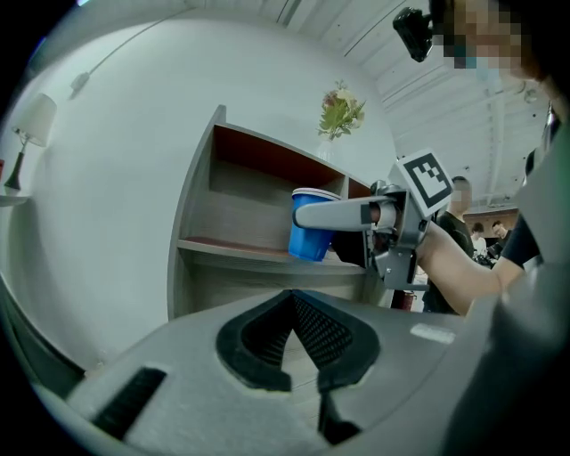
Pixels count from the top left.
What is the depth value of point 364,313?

about 2.5in

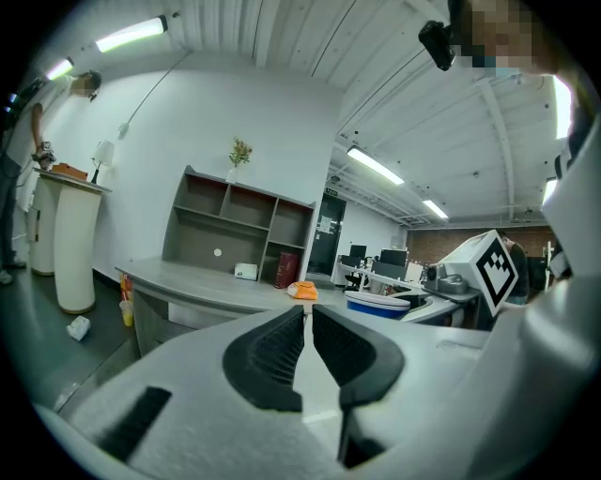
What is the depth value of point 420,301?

about 5.7in

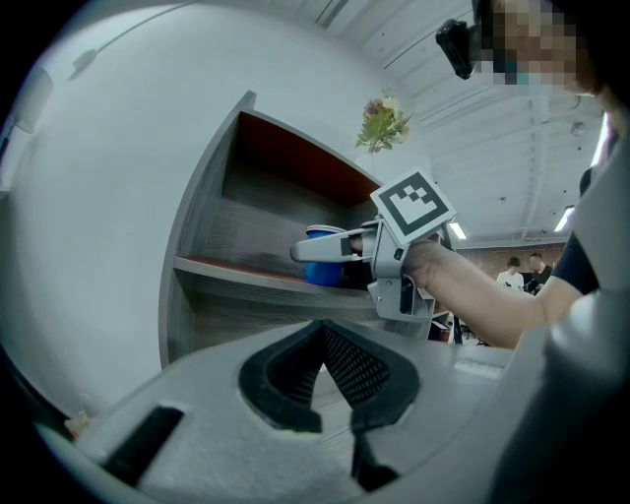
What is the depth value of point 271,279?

about 6.5in

